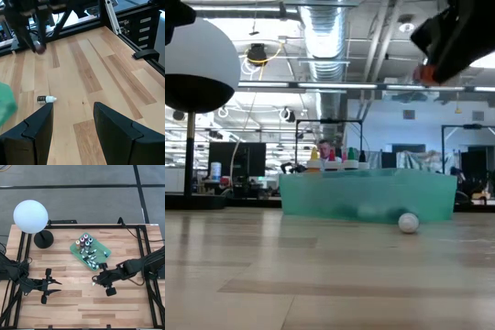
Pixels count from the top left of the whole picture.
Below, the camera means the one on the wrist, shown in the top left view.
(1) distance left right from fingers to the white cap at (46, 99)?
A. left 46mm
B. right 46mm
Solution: A.
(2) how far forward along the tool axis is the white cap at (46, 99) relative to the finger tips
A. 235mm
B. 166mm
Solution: A.
